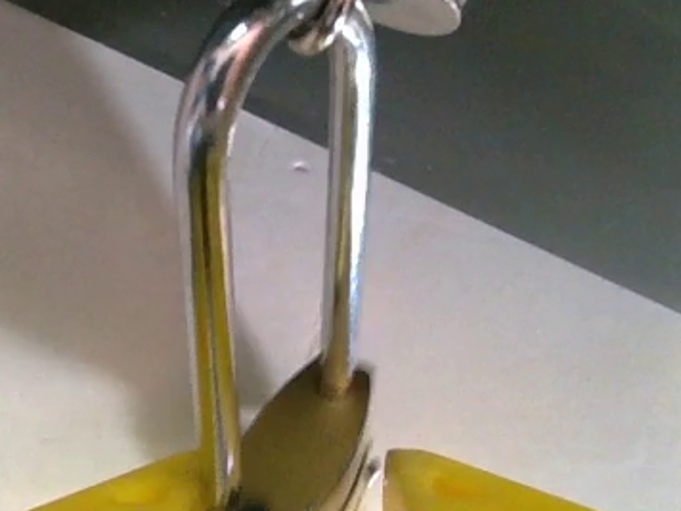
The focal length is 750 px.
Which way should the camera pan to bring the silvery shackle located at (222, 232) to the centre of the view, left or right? left
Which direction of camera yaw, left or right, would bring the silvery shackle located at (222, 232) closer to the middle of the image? left
